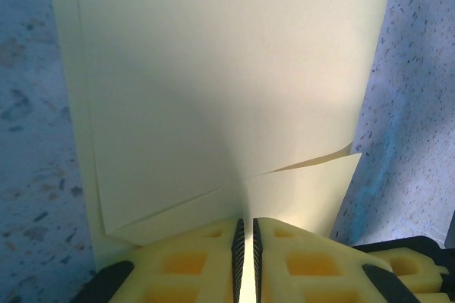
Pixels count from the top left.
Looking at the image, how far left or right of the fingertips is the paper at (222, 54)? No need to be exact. left: 6 millimetres
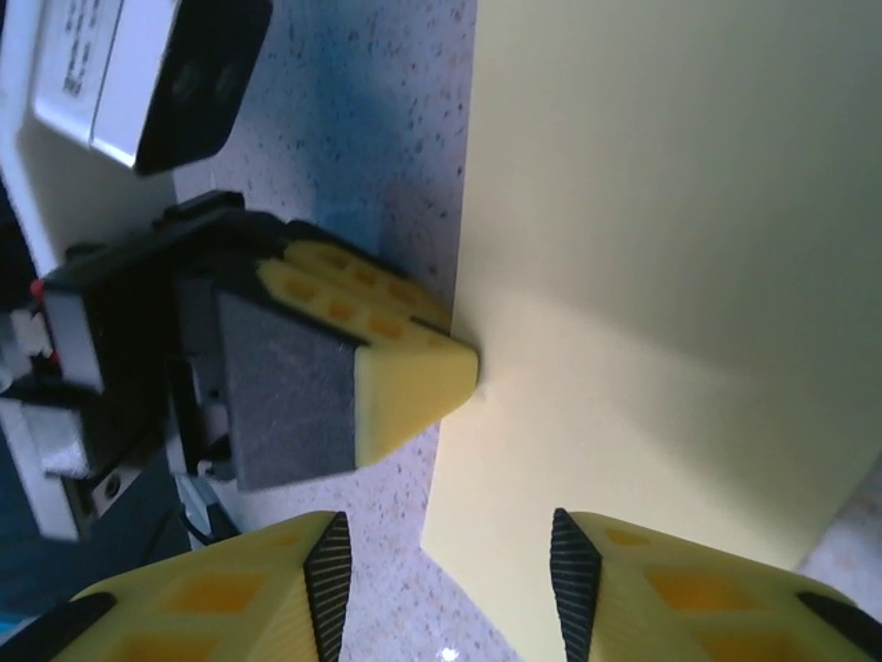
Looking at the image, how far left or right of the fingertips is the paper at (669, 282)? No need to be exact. right: 42 millimetres
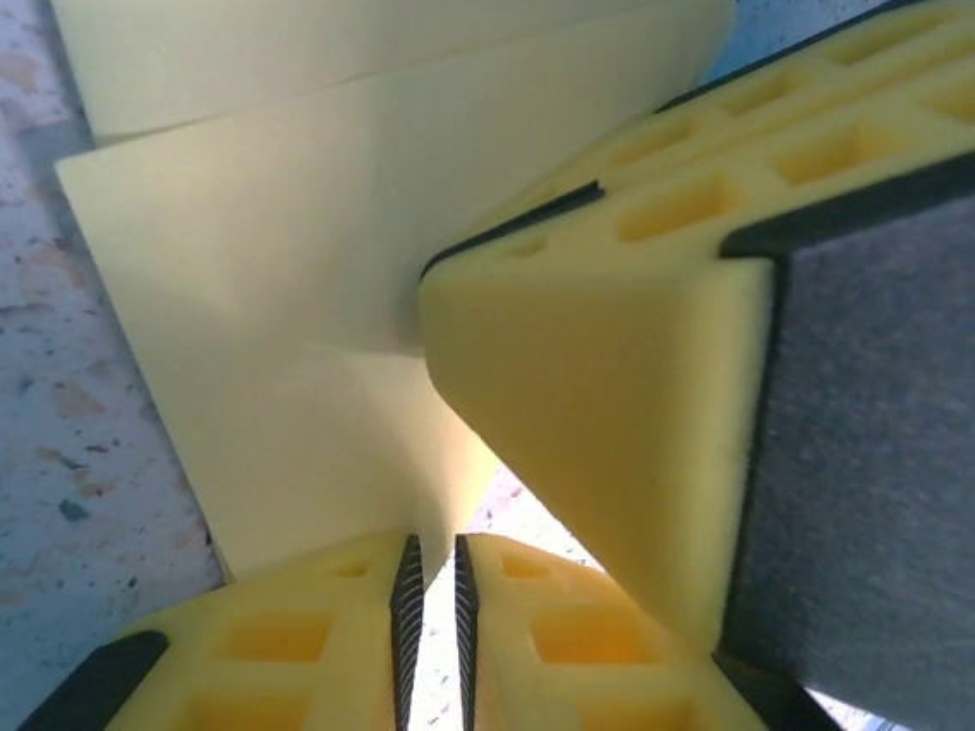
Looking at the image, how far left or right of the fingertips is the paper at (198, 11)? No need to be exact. left: 23 millimetres
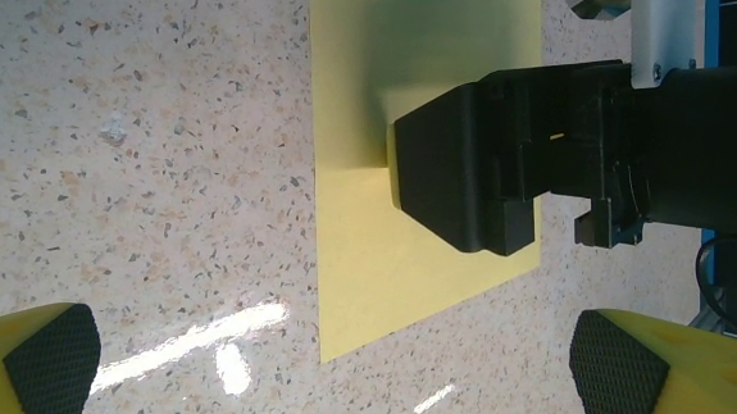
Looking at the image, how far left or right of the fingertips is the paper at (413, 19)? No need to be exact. right: 38 millimetres
